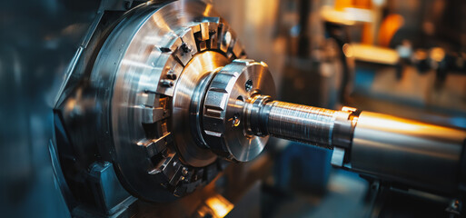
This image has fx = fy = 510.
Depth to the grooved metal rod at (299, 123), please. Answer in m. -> That's 0.627 m.
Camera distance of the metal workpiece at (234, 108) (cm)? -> The depth is 62.6 cm.
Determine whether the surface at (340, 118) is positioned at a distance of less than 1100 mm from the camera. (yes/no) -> yes
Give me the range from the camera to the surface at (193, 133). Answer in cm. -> The surface at (193, 133) sits about 65.1 cm away.
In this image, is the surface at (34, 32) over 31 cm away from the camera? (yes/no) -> yes
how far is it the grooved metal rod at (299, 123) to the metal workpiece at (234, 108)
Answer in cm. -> It comes to 8.2 cm.
